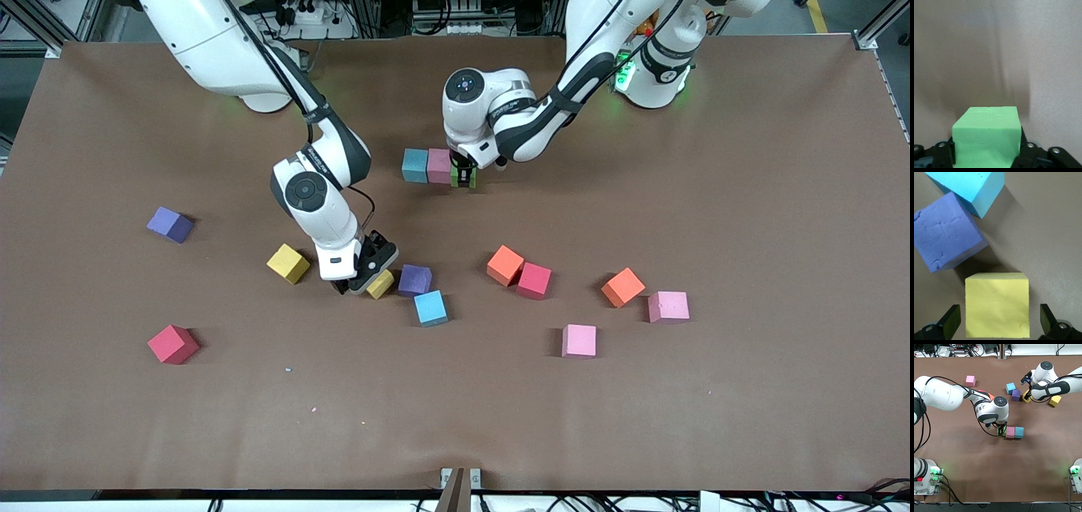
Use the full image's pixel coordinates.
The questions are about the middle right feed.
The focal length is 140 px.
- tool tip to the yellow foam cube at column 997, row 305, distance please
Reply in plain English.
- It measures 4.5 centimeters.
